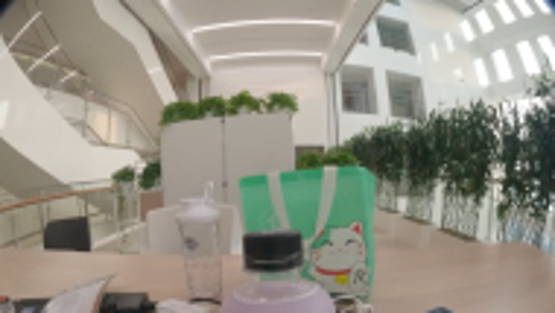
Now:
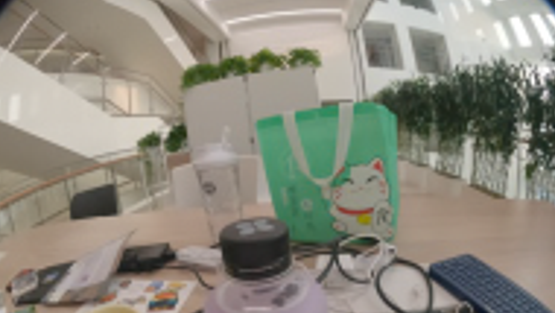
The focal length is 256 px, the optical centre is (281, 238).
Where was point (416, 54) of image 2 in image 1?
[391, 98]
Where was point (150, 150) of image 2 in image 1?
[124, 184]
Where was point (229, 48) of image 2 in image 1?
[209, 86]
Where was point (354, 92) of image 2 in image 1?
[327, 137]
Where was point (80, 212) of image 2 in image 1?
[54, 242]
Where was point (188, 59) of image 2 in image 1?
[168, 94]
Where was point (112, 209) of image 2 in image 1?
[86, 244]
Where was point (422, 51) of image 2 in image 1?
[397, 95]
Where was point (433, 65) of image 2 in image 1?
[407, 109]
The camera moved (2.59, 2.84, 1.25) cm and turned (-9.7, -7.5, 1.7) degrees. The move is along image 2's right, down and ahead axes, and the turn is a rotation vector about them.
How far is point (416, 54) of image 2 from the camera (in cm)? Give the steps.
Same point in image 1: (391, 98)
Lens distortion: too large to triangulate
Depth by eye ≈ 438.0 cm
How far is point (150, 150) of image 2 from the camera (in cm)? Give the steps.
Same point in image 1: (124, 184)
Lens distortion: too large to triangulate
Depth by eye ≈ 295.7 cm
